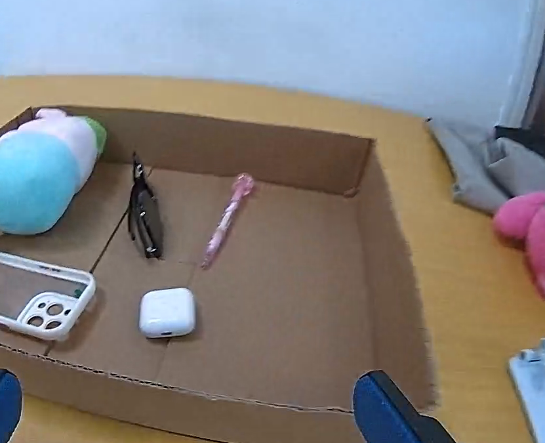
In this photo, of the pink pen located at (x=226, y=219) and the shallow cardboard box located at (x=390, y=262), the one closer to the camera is the shallow cardboard box.
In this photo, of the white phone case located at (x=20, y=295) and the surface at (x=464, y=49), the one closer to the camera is the white phone case located at (x=20, y=295).
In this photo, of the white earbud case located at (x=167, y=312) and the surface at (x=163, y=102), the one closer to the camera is the white earbud case located at (x=167, y=312).
